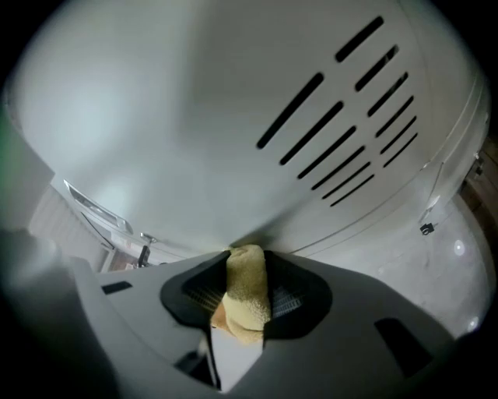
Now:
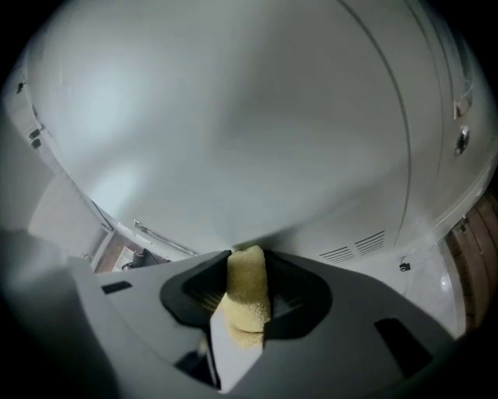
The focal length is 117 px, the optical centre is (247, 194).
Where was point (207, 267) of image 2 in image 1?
on the gripper
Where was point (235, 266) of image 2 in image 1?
on the gripper
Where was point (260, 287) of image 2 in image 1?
on the gripper
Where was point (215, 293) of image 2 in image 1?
on the gripper
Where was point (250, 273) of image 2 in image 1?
on the gripper
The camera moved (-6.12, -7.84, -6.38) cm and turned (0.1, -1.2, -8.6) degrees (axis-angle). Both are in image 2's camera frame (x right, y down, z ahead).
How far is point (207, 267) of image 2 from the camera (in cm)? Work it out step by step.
In image 1: it moves with the camera, so can't triangulate
Depth ≈ 6.5 cm
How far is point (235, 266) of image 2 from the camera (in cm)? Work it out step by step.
In image 1: it moves with the camera, so can't triangulate
Depth ≈ 8.2 cm
